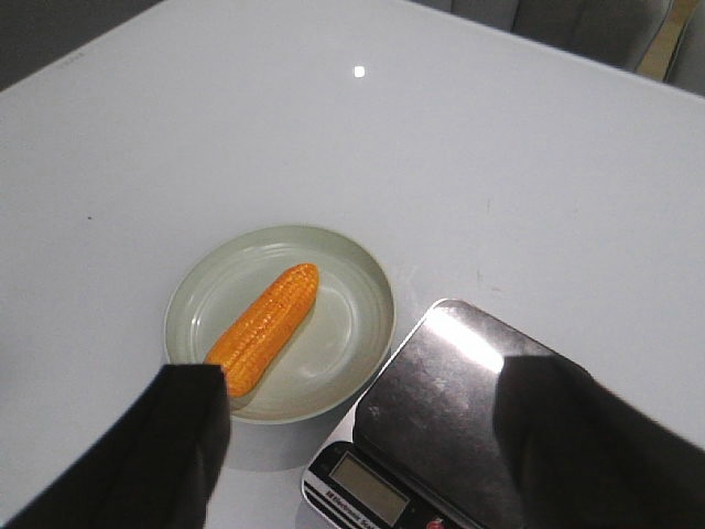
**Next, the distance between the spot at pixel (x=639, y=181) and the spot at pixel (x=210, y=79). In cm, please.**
about 54.4 centimetres

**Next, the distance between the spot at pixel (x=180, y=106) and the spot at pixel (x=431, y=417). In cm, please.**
about 51.9 centimetres

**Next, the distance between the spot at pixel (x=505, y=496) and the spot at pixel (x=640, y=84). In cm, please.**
about 56.8 centimetres

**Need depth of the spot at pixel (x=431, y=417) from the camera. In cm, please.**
about 38.8 centimetres

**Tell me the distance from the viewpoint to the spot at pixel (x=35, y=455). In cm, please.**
about 42.2 centimetres

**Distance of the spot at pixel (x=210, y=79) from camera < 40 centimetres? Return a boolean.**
false

